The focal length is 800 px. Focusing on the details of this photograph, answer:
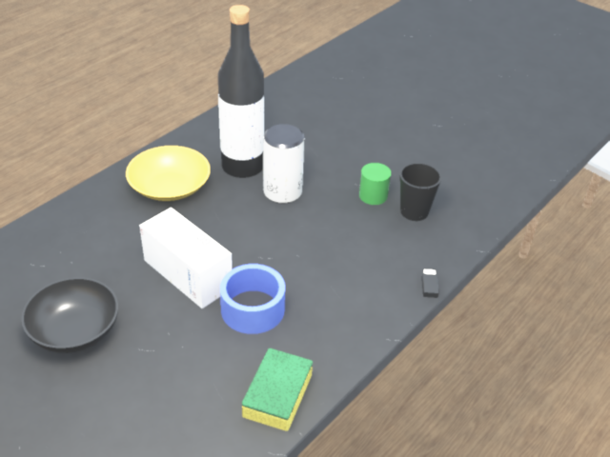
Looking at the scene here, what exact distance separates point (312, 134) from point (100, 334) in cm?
60.7

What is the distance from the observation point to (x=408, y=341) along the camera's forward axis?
116.4 cm

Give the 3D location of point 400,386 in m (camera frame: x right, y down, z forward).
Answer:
(0.263, 0.433, 2.191)

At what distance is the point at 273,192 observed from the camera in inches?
52.72

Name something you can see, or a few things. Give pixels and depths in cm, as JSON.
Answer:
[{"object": "can", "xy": [283, 163], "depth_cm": 129.2}, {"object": "sponge", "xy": [277, 389], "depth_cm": 103.2}]

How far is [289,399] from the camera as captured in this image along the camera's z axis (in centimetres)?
102.1

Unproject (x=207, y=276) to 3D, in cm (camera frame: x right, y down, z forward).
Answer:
(-13.9, 6.9, 113.9)

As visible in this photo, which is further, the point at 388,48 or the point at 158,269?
the point at 388,48

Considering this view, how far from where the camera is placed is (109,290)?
1.139 meters

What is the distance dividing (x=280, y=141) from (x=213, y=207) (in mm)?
166

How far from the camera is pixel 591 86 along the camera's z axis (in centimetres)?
166.7

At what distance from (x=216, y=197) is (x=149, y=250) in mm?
193

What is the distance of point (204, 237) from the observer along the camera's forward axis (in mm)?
1175

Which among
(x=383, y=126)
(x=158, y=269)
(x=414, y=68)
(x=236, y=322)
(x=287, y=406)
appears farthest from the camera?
(x=414, y=68)

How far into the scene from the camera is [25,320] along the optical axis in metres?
1.099

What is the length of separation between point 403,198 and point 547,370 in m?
1.164

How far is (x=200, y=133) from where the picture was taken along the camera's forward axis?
4.902 ft

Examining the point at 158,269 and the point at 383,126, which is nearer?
the point at 158,269
